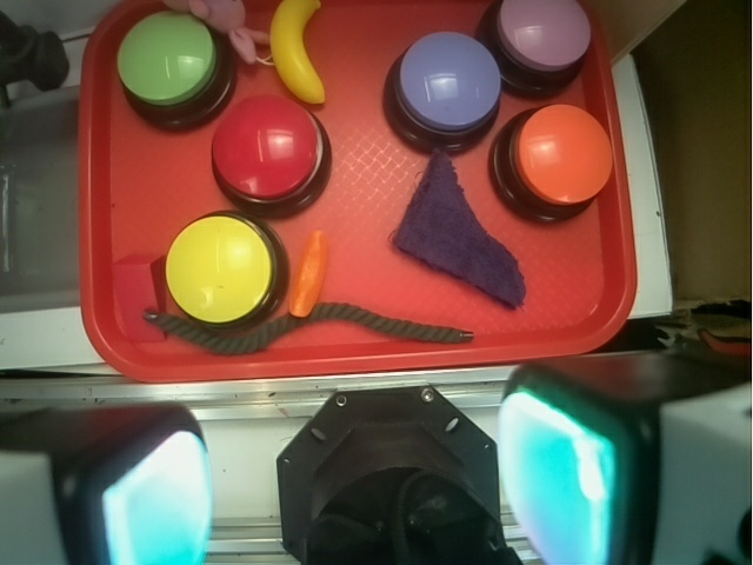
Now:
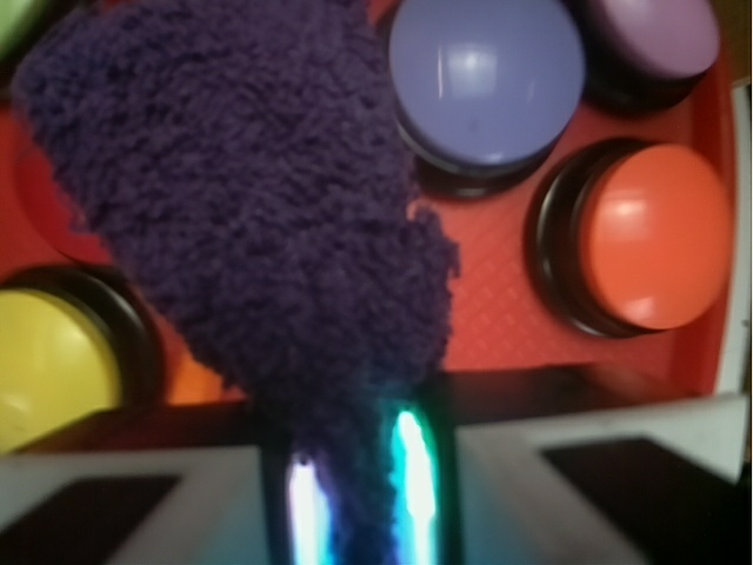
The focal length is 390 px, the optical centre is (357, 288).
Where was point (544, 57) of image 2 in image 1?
[479, 72]
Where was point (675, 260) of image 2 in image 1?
[574, 165]
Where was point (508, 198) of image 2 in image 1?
[476, 150]
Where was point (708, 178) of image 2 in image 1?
[586, 118]
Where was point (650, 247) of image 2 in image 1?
[556, 159]
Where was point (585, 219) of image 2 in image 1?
[517, 150]
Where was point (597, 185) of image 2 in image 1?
[520, 132]
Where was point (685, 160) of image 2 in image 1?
[569, 111]
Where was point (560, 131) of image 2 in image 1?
[494, 107]
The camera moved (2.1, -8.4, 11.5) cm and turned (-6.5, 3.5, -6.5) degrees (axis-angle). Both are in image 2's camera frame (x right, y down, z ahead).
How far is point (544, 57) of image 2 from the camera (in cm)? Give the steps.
Same point in image 1: (479, 72)
Lens distortion: too large to triangulate
Depth ≈ 12.1 cm
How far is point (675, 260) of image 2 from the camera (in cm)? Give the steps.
Same point in image 1: (574, 165)
Lens distortion: too large to triangulate
Depth ≈ 13.5 cm
